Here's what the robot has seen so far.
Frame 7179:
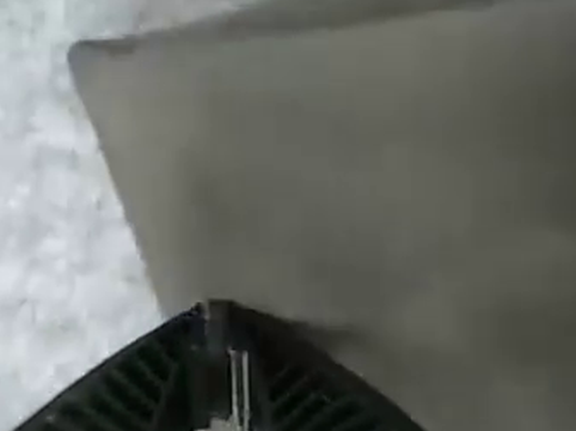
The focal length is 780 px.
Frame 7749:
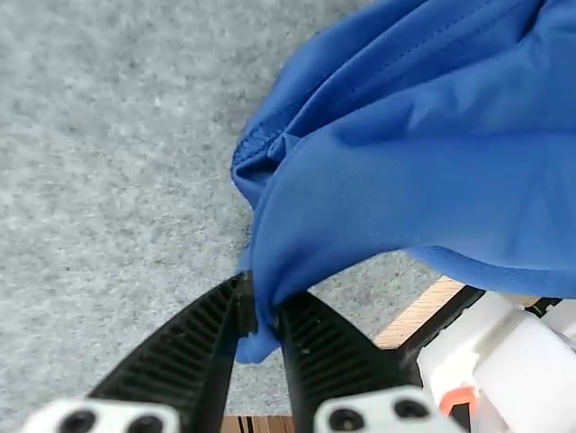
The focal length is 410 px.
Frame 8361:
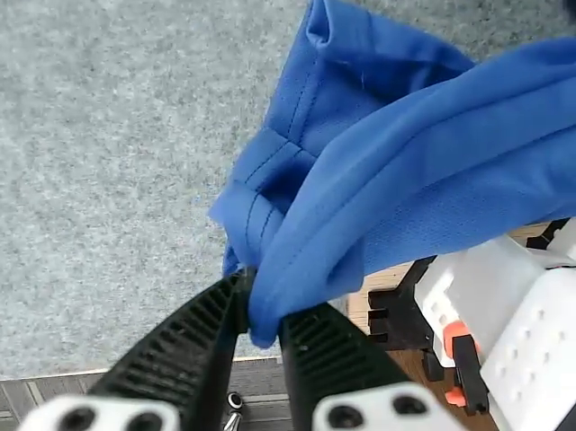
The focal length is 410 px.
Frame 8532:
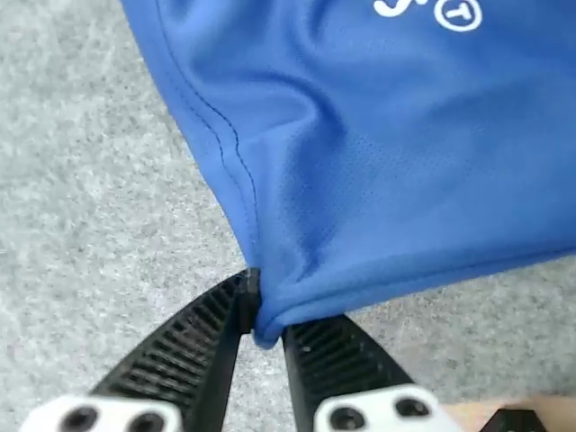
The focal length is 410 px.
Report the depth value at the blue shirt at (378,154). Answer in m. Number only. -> 0.118
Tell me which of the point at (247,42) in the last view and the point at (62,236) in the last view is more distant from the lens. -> point at (62,236) in the last view
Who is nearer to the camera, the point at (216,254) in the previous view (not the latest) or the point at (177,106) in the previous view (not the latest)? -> point at (177,106) in the previous view (not the latest)
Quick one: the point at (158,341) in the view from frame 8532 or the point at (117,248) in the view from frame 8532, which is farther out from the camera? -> point at (117,248) in the view from frame 8532
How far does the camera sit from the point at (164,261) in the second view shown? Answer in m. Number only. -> 0.156
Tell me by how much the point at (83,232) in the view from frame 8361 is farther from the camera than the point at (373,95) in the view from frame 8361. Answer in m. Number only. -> 0.046
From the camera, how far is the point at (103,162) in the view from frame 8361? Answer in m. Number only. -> 0.200
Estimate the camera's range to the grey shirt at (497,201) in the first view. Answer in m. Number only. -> 0.125
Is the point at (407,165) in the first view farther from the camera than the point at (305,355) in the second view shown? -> yes
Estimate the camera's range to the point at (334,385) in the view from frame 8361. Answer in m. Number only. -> 0.085
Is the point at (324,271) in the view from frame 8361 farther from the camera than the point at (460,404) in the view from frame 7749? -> no
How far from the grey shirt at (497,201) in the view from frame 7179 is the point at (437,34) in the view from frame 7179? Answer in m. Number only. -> 0.029
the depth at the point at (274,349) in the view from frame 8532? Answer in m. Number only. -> 0.172
